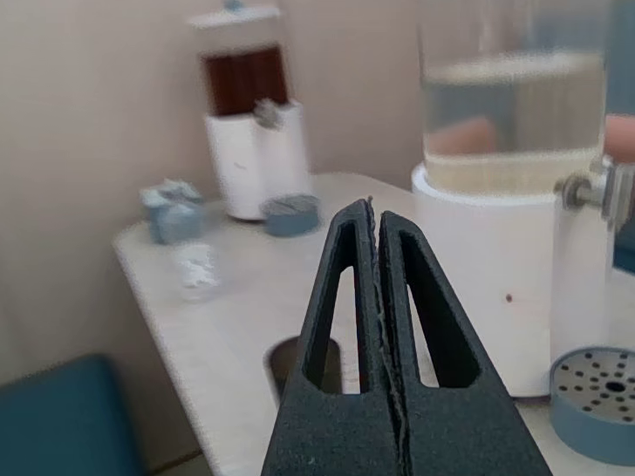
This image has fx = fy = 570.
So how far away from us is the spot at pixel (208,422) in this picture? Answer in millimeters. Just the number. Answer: 660
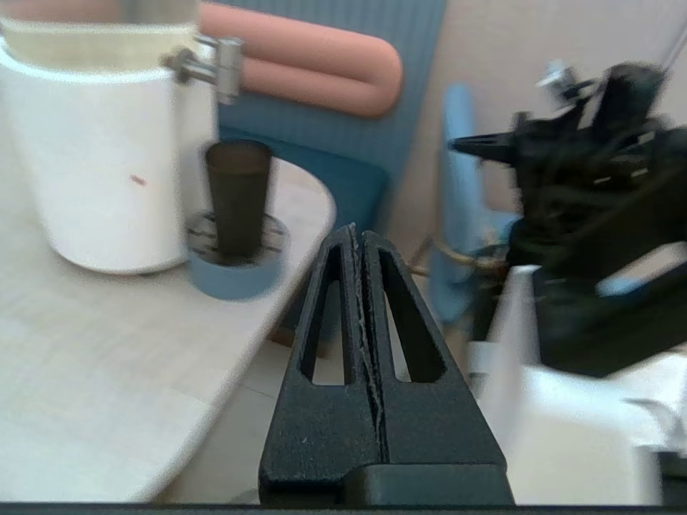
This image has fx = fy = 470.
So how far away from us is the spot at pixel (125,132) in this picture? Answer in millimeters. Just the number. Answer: 443
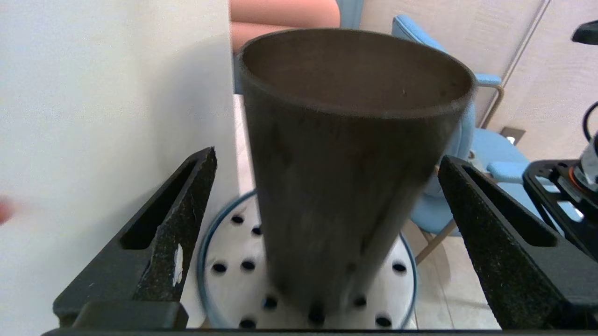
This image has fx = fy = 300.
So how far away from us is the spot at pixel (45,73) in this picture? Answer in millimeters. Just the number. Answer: 84
